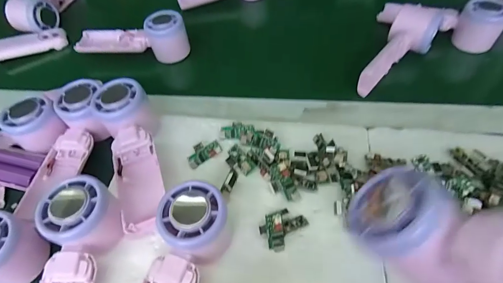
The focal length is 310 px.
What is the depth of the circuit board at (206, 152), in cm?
33.4
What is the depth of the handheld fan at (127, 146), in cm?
32.2
